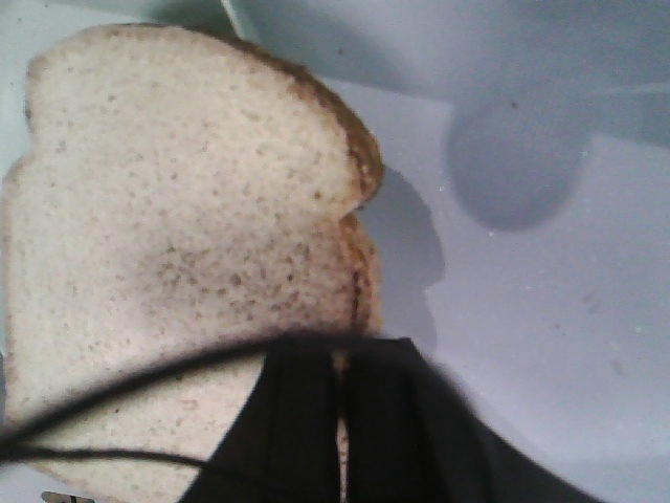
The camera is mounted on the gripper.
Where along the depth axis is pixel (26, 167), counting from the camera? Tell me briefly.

The range from the camera to pixel (26, 167) is 0.135 m.

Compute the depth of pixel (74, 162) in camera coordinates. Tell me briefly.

Measured from the camera, pixel (74, 162) is 0.126 m away.

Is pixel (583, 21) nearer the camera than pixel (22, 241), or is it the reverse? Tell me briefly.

Between pixel (22, 241) and pixel (583, 21), the nearer to the camera turns out to be pixel (583, 21).

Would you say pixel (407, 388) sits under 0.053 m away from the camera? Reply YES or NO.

NO

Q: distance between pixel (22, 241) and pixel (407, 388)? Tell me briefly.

A straight line from pixel (22, 241) to pixel (407, 388) would be 0.111 m long.

